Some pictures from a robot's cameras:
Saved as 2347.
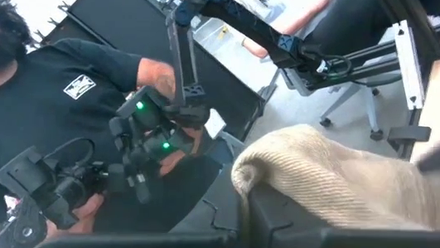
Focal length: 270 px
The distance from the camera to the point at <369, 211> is 81 mm.
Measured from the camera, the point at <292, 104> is 2288 mm away.
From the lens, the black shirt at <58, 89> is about 640 mm away.
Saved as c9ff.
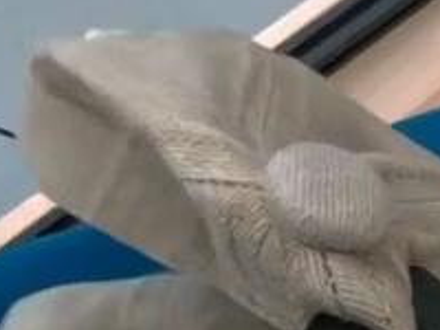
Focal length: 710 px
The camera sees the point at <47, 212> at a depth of 328 mm.
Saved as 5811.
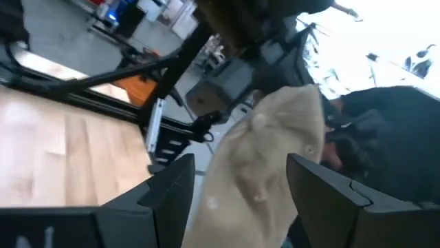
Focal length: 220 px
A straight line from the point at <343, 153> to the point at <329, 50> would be 3273 mm long.
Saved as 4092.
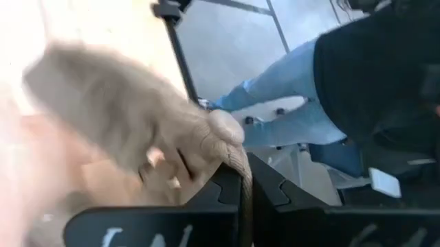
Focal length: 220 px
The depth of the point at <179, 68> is 433 mm.
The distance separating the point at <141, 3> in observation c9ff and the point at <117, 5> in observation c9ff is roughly 50 mm.
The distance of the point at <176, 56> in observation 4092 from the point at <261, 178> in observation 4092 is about 405 mm.
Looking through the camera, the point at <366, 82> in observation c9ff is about 333 mm away.
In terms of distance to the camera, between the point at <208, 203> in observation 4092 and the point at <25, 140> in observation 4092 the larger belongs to the point at <25, 140> in observation 4092.
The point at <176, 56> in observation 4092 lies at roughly 437 mm from the camera.
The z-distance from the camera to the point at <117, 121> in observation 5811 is 613 mm.
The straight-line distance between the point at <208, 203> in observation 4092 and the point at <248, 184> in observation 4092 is 26 mm.
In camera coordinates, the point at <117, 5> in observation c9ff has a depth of 1482 mm.
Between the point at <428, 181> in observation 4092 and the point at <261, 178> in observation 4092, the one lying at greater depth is the point at <428, 181> in observation 4092.
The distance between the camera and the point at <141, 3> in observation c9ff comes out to 1472 mm.
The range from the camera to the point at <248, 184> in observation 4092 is 82 mm.
